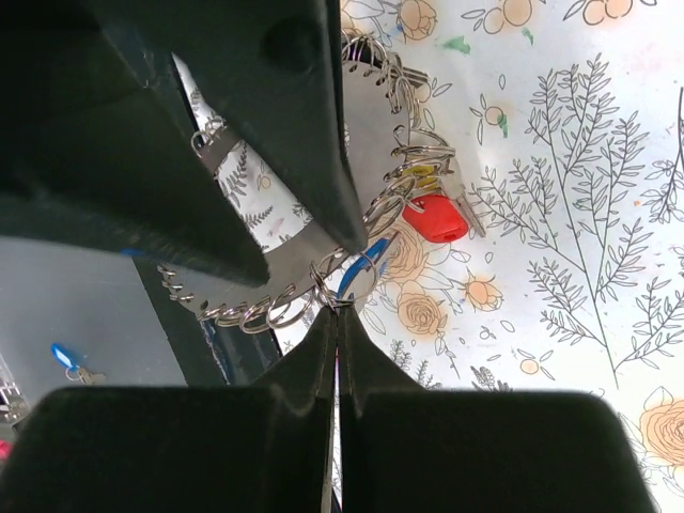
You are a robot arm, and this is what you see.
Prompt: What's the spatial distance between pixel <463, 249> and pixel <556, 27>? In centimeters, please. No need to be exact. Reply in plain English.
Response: A straight line from pixel <463, 249> to pixel <556, 27> would be 11 centimetres long.

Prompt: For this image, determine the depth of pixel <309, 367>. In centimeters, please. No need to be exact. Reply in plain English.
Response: The distance from the camera to pixel <309, 367> is 9 centimetres.

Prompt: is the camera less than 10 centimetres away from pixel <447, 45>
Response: no

